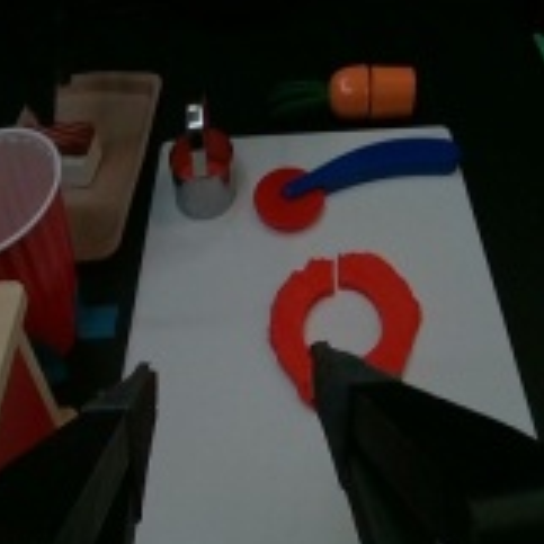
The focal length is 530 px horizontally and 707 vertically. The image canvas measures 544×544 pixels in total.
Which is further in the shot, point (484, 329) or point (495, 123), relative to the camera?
point (495, 123)

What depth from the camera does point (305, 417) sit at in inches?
14.93

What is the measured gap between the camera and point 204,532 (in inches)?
13.21

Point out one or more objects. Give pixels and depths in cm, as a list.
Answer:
- small cup (204, 174): 46.9 cm

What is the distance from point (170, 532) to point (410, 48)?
502mm

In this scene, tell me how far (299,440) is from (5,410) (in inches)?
7.54

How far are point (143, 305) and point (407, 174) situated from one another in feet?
0.87

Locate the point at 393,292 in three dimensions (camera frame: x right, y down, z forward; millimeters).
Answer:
(96, 12, 430)

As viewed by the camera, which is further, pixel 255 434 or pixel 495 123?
pixel 495 123

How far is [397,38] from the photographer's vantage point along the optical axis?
65.5 cm

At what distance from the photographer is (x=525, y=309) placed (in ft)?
1.43

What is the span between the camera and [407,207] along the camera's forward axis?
19.51 inches

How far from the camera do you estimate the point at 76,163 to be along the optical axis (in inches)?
20.82

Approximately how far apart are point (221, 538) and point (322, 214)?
0.24 meters

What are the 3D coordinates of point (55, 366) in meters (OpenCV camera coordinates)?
(-0.171, 0.056, 0.404)

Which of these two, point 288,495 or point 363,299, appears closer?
point 288,495

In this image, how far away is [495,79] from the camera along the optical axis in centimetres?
60.2

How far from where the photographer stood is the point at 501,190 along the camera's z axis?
20.04 inches
